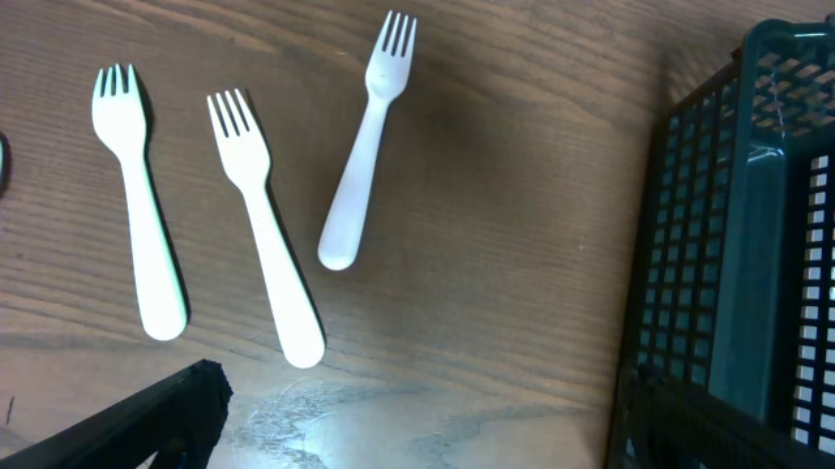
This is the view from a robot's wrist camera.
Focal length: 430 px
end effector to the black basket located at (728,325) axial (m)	0.079
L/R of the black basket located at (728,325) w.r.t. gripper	right
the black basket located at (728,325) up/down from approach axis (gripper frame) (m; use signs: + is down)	0.046
